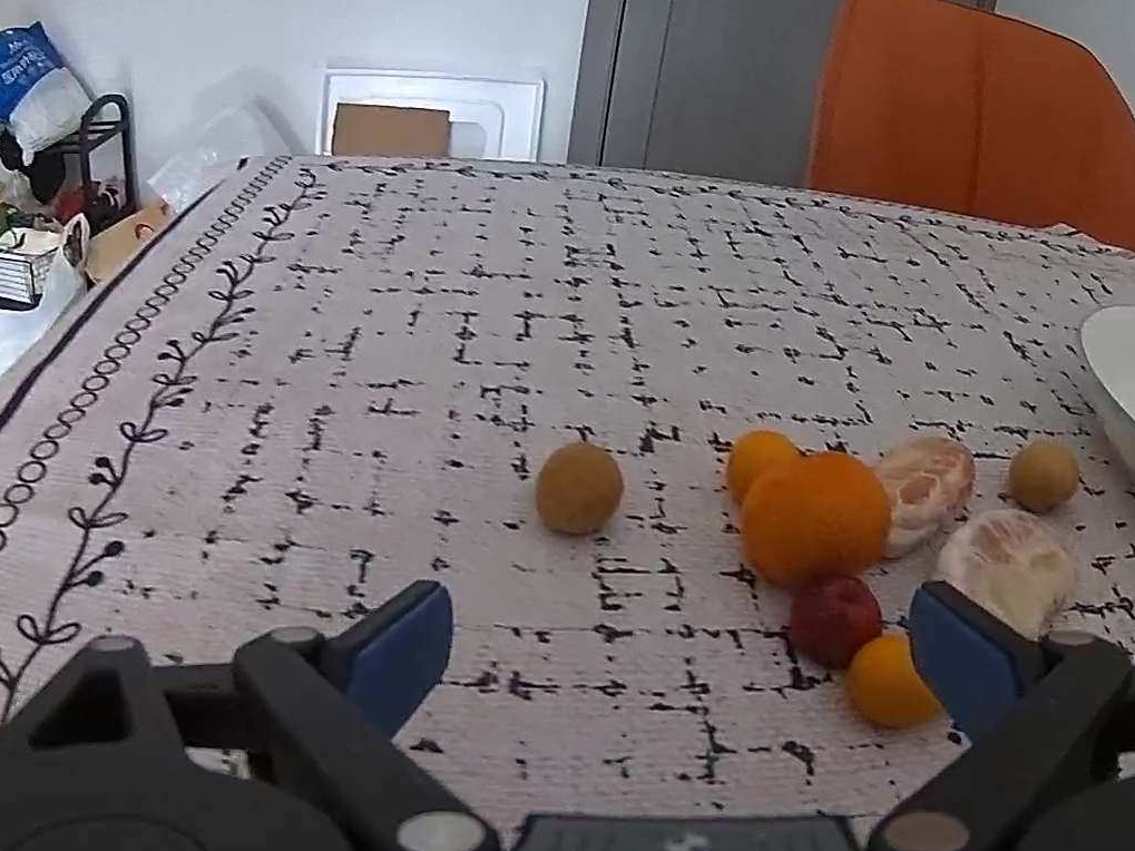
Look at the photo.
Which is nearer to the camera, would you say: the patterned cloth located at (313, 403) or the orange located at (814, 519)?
orange
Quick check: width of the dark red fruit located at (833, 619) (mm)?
25
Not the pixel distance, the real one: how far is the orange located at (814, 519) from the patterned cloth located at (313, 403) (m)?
0.168
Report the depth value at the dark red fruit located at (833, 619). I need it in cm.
20.5
